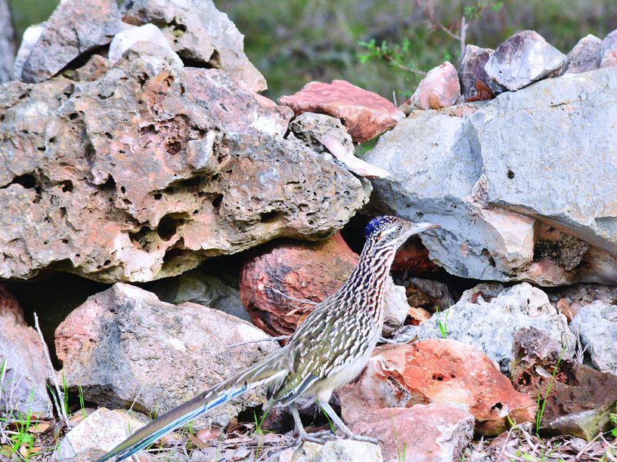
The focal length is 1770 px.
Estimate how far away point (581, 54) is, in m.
12.133
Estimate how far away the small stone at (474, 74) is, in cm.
1233.6
